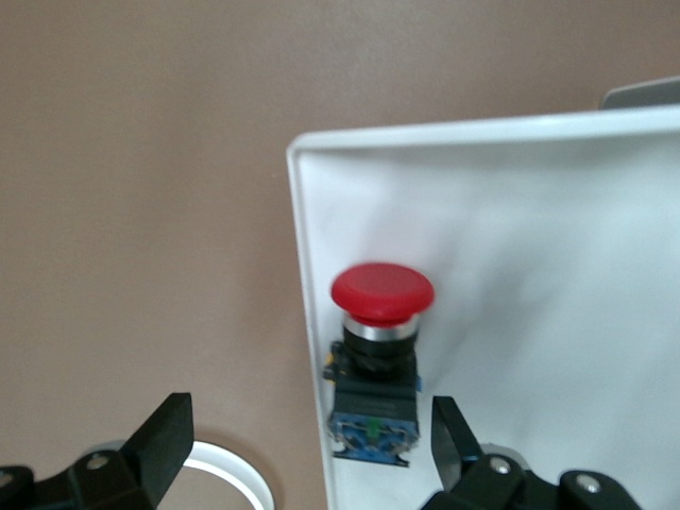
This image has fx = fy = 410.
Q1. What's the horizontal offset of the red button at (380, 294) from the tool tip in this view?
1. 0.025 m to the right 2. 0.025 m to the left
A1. 1.

